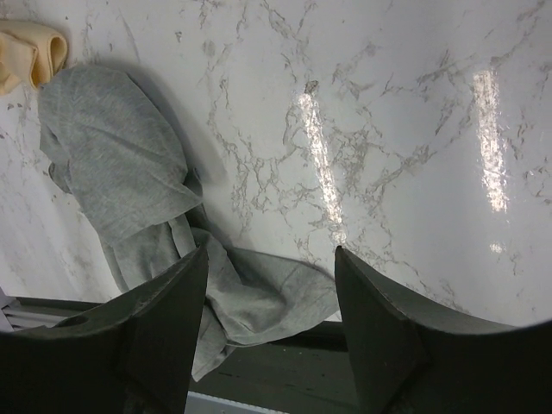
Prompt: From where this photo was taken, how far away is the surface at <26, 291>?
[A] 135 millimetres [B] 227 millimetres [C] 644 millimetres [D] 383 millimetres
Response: [C] 644 millimetres

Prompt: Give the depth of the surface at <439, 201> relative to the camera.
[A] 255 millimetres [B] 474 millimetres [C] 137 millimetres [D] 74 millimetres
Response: [A] 255 millimetres

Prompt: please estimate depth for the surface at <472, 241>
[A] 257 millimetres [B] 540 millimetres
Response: [A] 257 millimetres

